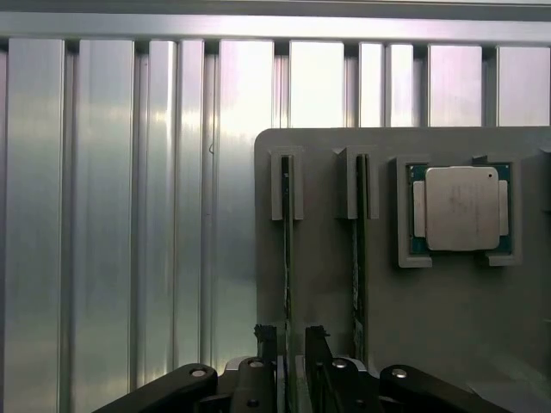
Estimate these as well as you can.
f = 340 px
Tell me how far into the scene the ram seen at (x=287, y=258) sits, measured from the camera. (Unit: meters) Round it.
The distance from the camera to the ram seen at (x=287, y=258) is 0.17m.
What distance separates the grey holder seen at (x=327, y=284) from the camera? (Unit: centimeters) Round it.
The depth of the grey holder seen at (x=327, y=284) is 18cm.
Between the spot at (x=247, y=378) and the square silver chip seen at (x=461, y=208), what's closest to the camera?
Between the spot at (x=247, y=378) and the square silver chip seen at (x=461, y=208), the one closer to the camera is the spot at (x=247, y=378).
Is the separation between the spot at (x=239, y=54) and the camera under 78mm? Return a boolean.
false
